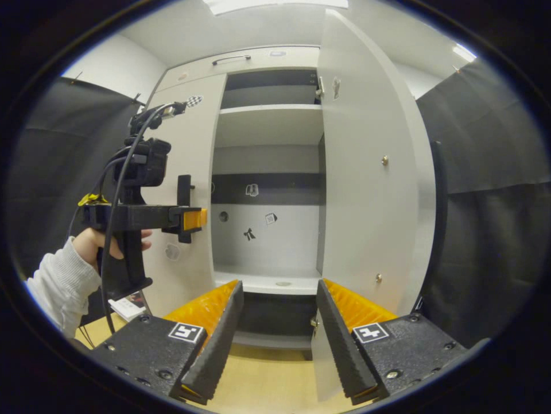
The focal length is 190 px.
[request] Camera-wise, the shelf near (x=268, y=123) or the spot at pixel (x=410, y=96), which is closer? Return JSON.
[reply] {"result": "spot at pixel (x=410, y=96)"}
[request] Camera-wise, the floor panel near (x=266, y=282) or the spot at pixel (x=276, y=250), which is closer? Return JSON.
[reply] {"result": "floor panel near (x=266, y=282)"}
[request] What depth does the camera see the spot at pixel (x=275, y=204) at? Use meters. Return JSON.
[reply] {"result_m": 0.601}
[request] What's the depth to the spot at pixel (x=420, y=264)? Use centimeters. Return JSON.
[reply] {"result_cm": 7.6}
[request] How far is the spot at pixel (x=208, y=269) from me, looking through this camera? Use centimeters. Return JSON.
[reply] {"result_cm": 36.0}
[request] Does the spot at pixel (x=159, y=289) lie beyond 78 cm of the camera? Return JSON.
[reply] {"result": false}
